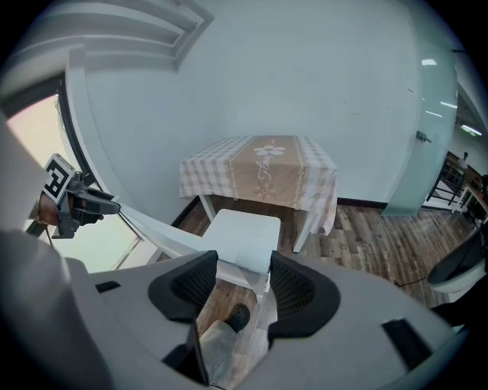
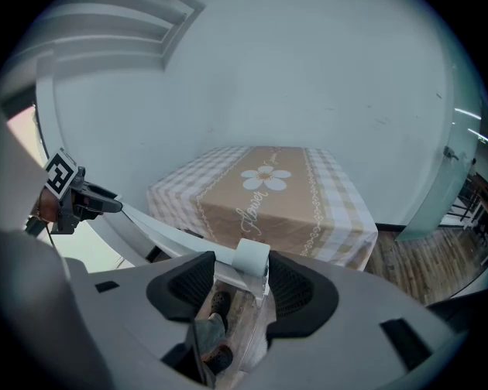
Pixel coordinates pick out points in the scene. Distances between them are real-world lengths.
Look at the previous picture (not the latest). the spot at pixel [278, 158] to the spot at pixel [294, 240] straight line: 785 millimetres
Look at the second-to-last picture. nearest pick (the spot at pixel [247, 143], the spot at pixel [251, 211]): the spot at pixel [247, 143]
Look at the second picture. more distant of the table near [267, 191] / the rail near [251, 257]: the table
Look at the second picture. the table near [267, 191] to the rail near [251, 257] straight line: 243 millimetres
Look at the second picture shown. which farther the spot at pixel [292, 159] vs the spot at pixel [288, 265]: the spot at pixel [292, 159]
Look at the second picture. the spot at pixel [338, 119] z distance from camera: 525 millimetres
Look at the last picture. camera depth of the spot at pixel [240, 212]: 278 millimetres
